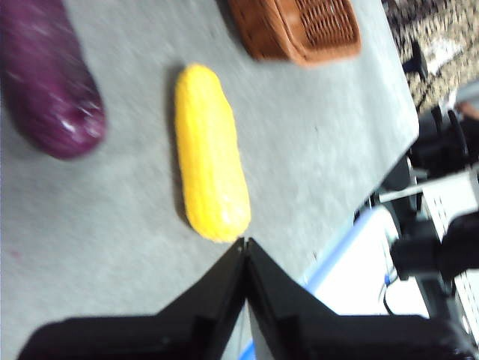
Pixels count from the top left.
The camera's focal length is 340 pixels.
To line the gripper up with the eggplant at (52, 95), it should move 97 mm left and 51 mm up.
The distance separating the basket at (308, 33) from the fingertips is 398 mm.
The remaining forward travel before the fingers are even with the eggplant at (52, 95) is 61 mm.
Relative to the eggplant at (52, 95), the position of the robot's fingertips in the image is lower.
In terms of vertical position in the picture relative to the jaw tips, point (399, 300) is further down.
